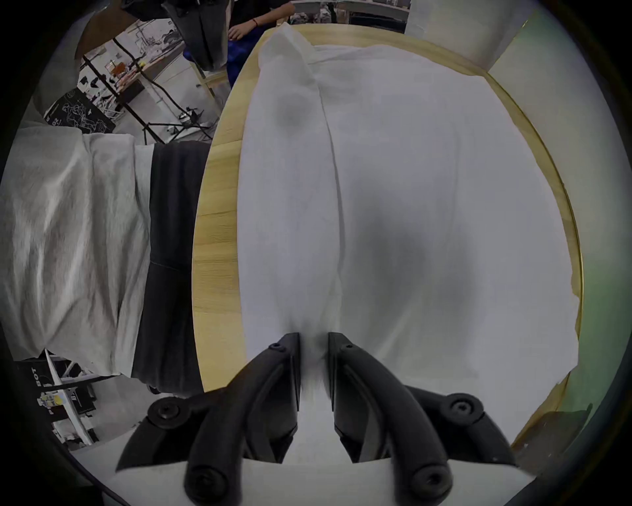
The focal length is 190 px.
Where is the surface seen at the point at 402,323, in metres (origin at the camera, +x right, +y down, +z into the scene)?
(0.064, 0.051, 0.124)

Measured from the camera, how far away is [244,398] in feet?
0.166

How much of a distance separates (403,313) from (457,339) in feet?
0.194

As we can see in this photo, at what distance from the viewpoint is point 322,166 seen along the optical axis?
0.447 feet

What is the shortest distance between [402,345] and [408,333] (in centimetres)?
1.0

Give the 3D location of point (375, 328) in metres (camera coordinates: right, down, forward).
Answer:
(0.043, 0.054, 0.124)

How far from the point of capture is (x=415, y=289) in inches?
5.03

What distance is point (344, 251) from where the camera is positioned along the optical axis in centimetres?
13.4

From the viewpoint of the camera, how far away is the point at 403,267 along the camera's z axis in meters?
0.131

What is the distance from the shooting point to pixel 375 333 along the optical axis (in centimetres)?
12.4

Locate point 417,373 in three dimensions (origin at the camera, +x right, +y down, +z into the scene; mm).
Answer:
(80, 95, 115)

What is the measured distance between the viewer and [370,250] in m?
0.134

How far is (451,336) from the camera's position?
0.117m

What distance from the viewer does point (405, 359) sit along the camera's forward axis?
0.386 ft
